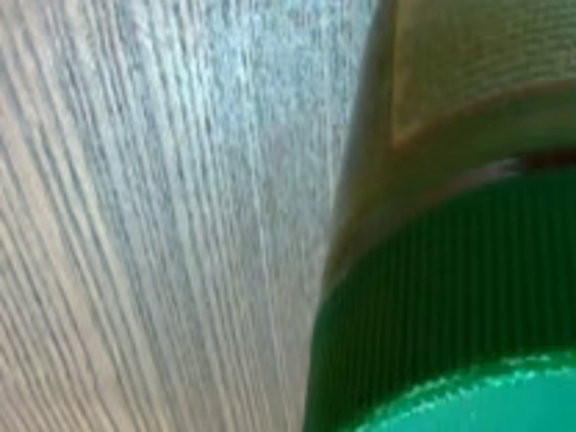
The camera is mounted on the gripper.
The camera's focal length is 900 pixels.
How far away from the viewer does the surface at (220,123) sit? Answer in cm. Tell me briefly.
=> The depth is 17 cm.
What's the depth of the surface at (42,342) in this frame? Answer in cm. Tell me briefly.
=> The surface at (42,342) sits about 24 cm away.
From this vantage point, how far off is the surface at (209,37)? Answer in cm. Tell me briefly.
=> The surface at (209,37) sits about 16 cm away.
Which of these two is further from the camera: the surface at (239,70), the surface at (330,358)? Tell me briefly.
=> The surface at (239,70), it's more distant.
